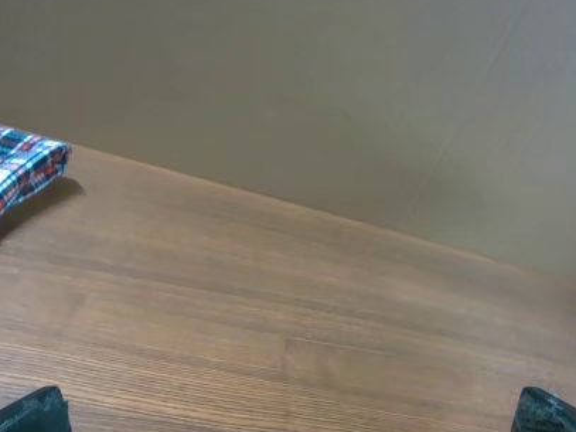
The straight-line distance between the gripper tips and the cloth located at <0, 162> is 41.8 cm.
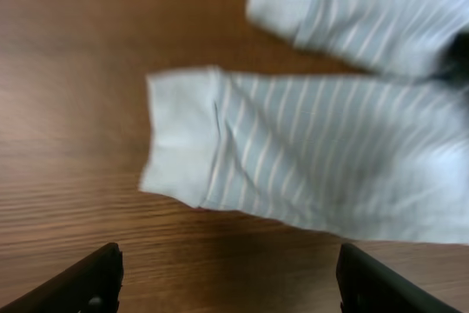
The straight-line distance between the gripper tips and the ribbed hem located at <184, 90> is 8.8 cm.
